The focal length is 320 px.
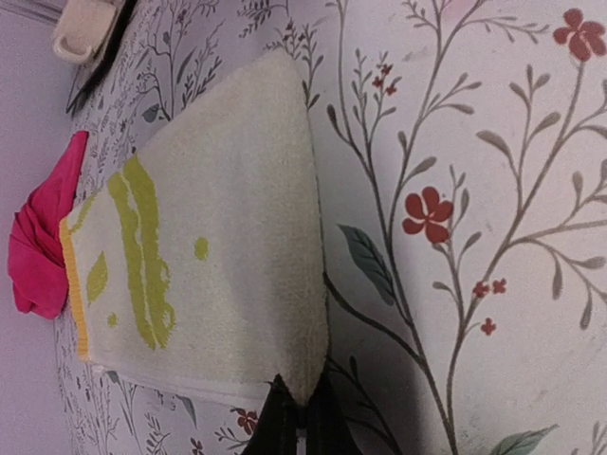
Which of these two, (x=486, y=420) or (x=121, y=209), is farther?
(x=121, y=209)

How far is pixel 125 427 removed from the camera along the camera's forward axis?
7.38 inches

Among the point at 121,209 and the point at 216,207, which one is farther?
the point at 121,209

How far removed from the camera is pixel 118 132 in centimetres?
25.4

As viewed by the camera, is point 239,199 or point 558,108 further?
point 239,199

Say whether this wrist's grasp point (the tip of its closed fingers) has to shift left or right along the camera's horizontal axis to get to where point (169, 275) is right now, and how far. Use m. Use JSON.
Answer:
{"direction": "left", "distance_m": 0.061}

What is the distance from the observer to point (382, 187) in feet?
0.305

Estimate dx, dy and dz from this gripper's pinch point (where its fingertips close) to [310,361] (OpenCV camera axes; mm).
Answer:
(3, -9, 0)

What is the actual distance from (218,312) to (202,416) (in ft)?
0.203

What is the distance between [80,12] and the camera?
1.101 ft

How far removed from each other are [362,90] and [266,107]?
36 mm

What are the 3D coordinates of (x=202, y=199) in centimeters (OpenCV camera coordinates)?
(-4.0, -1.0, 12.9)

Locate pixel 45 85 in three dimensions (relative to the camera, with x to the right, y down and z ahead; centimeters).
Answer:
(-46.0, -24.8, 42.3)

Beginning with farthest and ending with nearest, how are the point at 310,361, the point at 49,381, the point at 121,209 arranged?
the point at 49,381
the point at 121,209
the point at 310,361

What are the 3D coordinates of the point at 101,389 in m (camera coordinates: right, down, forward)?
(-0.174, 0.146, 0.221)

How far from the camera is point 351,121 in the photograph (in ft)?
0.337

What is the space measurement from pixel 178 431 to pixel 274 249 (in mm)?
125

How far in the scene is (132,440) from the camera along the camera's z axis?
0.587 ft

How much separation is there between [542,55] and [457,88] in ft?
0.094

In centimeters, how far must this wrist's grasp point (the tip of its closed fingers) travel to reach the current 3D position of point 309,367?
0.7

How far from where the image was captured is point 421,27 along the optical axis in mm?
90

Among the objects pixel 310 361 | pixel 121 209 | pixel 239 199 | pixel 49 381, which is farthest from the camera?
pixel 49 381

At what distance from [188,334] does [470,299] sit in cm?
11.0

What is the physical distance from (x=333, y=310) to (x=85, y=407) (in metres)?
0.337

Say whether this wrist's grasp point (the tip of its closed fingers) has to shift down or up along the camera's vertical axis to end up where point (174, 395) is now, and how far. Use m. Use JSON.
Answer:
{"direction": "down", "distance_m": 0.041}

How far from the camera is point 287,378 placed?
0.087 metres

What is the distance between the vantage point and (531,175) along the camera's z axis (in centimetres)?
6.7
